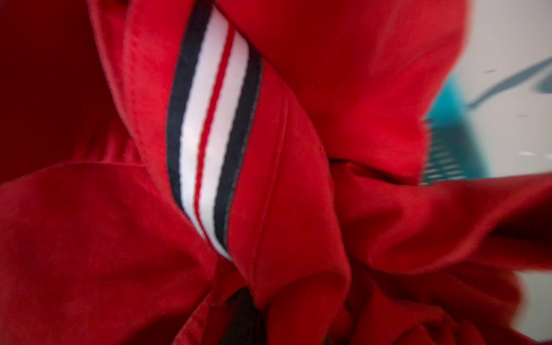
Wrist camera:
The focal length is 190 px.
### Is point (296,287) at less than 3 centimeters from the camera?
No

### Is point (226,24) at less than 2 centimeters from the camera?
No

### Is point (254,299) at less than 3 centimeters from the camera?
No

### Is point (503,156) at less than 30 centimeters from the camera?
Yes

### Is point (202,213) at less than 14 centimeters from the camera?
Yes

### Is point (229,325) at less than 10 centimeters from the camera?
Yes

